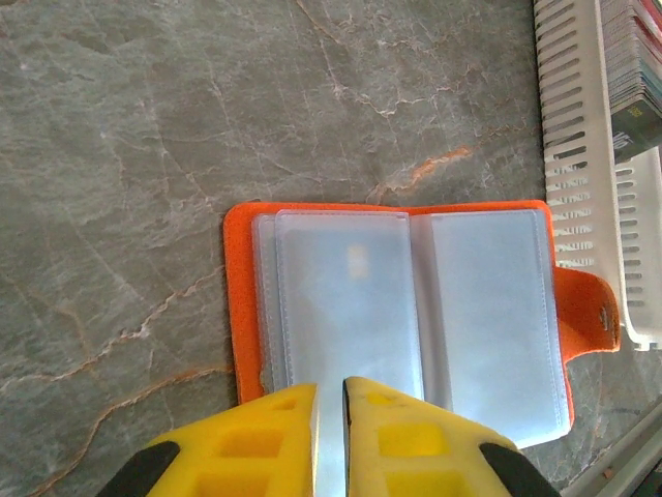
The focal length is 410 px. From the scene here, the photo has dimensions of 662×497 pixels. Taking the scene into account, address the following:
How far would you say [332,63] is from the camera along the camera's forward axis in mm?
154

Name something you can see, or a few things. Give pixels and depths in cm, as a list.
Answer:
- card holder [410, 300]: 14.6 cm

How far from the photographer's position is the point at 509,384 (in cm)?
16.0

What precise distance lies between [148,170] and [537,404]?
167mm

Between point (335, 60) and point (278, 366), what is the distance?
11.4cm

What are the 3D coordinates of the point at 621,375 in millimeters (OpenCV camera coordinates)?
(230, 98, 314)

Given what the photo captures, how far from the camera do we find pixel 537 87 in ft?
0.898

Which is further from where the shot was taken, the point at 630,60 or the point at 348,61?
the point at 630,60

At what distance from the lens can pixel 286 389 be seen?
0.084 m

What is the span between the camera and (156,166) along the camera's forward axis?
0.108 meters

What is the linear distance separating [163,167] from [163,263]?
0.026 meters

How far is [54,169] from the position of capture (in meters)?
0.093

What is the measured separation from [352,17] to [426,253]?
100 mm

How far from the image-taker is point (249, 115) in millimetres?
128

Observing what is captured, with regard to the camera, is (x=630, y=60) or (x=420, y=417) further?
(x=630, y=60)

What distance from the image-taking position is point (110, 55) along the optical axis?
0.104 m

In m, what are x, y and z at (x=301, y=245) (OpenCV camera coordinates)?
(-0.007, -0.001, 0.123)

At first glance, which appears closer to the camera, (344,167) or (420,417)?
(420,417)
